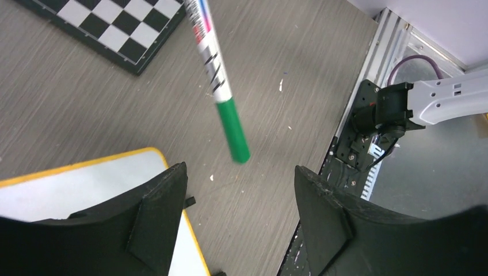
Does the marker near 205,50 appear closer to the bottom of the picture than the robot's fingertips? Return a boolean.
False.
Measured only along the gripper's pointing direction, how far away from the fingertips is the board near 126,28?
About 33.6 centimetres.
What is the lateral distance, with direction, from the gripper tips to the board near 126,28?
19.9 centimetres left.
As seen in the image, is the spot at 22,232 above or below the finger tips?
Below.
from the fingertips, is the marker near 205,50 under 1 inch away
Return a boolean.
False
